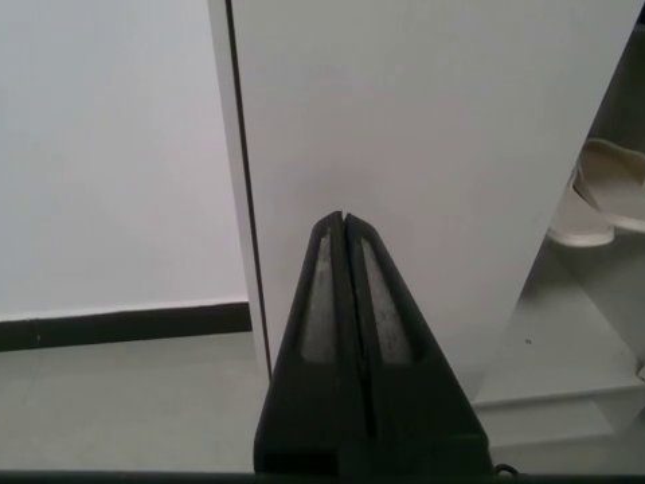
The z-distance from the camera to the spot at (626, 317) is 58.7cm.
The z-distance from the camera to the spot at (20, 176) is 54.6cm.
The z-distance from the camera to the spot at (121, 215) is 60.0cm.
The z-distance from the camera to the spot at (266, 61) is 23.1cm.
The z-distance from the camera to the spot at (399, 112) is 26.4cm.
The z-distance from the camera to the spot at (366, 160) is 28.0cm.
